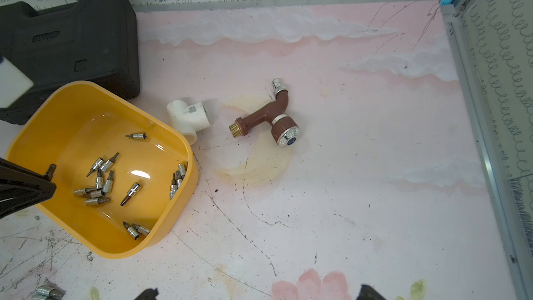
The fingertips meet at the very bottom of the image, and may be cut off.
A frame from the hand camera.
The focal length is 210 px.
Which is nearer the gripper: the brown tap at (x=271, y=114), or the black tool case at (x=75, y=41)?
brown tap
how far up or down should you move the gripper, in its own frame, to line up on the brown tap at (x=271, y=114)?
2.4 cm up
